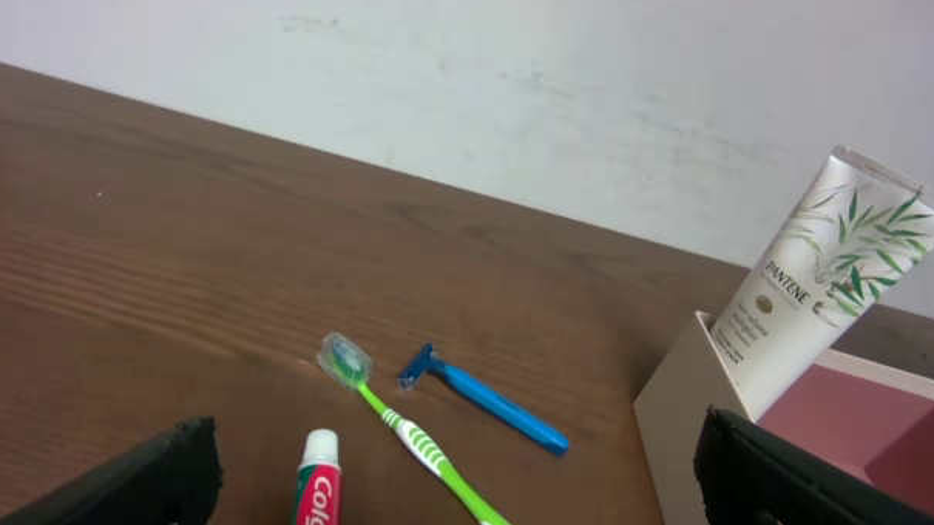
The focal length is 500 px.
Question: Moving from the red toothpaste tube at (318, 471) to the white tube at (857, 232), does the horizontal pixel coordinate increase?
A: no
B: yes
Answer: B

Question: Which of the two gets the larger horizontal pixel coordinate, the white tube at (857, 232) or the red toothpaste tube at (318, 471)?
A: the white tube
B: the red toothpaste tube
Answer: A

